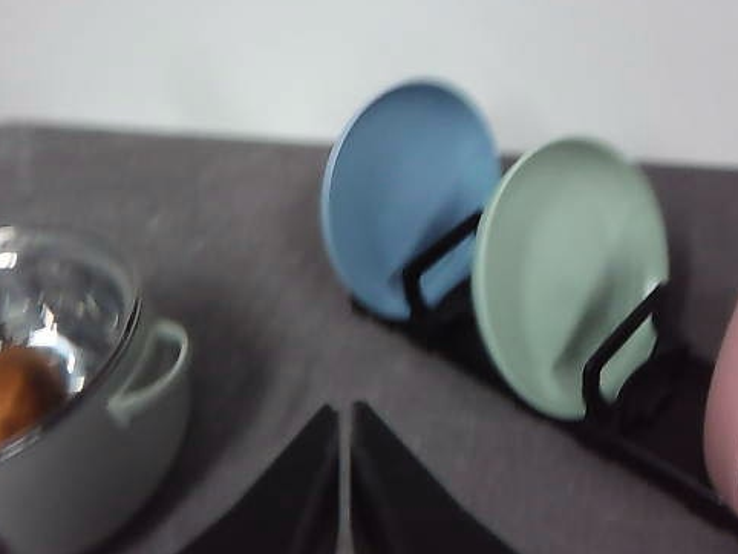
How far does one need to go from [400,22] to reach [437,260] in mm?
321

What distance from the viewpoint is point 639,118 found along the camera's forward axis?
0.743 meters

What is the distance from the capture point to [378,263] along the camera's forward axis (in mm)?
584

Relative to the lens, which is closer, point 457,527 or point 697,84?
point 457,527

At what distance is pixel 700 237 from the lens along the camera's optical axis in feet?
2.158

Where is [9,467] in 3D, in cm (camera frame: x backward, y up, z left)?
(-39.0, -10.8, 20.4)

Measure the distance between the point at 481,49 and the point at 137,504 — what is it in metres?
0.561

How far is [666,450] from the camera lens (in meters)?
0.491

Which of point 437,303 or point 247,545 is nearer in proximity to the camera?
point 247,545

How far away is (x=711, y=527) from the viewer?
45.3 centimetres

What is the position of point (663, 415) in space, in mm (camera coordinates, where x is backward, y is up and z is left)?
(-515, -100, -213)

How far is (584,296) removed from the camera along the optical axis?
53.3 cm

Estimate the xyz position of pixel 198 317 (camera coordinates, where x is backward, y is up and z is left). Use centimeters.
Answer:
(-65.8, -3.9, 16.3)

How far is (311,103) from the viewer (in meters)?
0.867

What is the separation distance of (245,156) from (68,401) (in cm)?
52.4

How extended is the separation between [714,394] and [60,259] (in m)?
0.455

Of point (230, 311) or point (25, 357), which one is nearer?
point (25, 357)

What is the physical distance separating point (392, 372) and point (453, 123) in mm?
218

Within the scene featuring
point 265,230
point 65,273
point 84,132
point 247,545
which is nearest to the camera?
point 247,545

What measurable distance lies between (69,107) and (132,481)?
2.382 feet

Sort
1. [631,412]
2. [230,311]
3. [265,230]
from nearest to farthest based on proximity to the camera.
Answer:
[631,412] → [230,311] → [265,230]

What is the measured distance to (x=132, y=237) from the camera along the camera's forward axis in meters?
0.773

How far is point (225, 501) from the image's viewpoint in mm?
504
